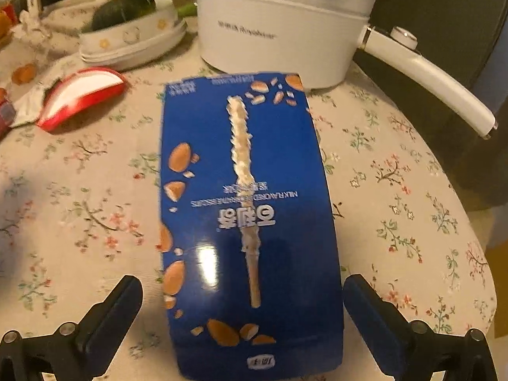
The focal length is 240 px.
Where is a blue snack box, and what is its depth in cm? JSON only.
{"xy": [252, 285], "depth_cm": 11.1}
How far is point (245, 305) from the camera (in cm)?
10.9
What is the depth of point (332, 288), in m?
0.11
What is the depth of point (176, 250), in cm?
11.6
